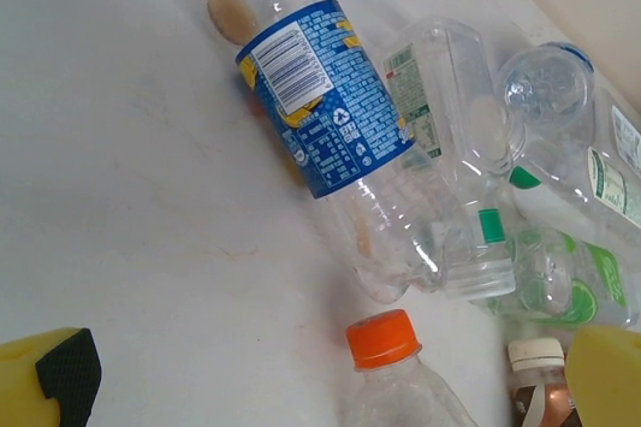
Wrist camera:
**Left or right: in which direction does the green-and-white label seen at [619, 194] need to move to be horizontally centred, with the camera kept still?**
Left

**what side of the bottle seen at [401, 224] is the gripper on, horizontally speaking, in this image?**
Left

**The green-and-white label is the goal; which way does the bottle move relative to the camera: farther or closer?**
Farther

